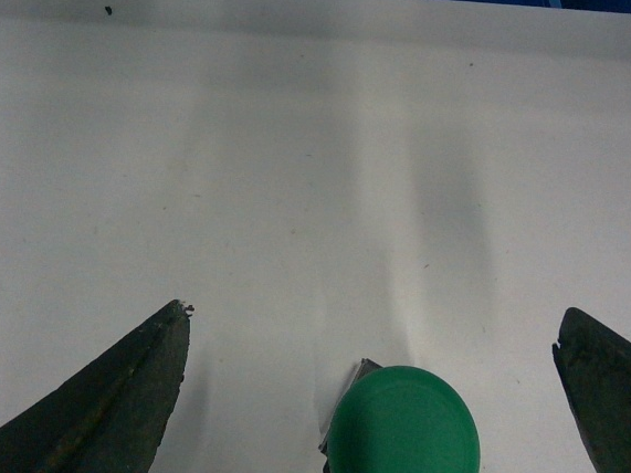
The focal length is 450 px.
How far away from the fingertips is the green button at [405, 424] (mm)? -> Around 26 millimetres.
